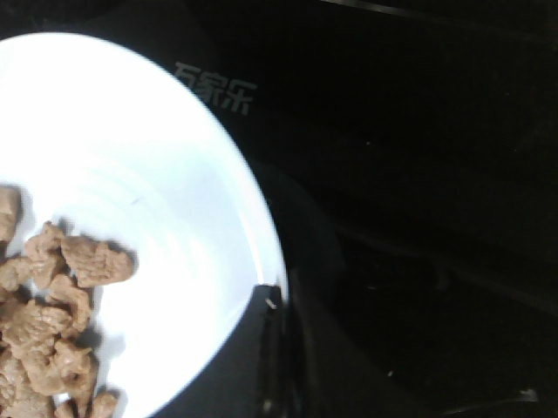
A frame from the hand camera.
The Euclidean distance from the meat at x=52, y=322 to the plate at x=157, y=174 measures 6.3 cm.
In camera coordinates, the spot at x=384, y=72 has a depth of 18.0 cm.
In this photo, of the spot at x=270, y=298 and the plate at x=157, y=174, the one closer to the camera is the spot at x=270, y=298.
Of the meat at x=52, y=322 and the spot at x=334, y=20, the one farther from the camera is the spot at x=334, y=20.
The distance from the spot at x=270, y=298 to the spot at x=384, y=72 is 11.9 cm.
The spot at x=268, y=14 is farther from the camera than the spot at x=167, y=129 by 6.7 cm.
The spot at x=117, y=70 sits 12.8 cm from the camera.
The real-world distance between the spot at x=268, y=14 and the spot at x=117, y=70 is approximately 9.6 cm.
